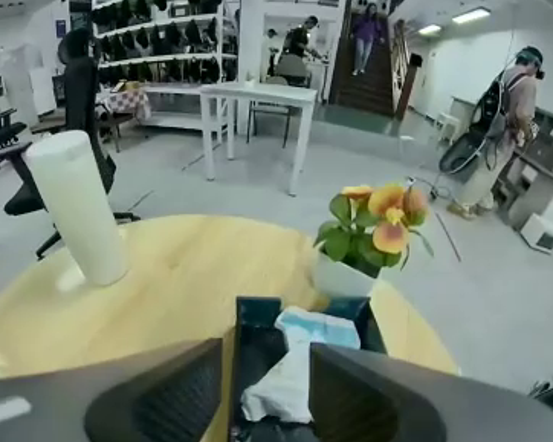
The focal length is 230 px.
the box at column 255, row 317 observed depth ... 21 cm.
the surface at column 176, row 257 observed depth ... 29 cm.
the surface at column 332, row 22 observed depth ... 360 cm.
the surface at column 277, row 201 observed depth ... 180 cm.
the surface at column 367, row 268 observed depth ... 22 cm.
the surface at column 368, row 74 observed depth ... 406 cm.
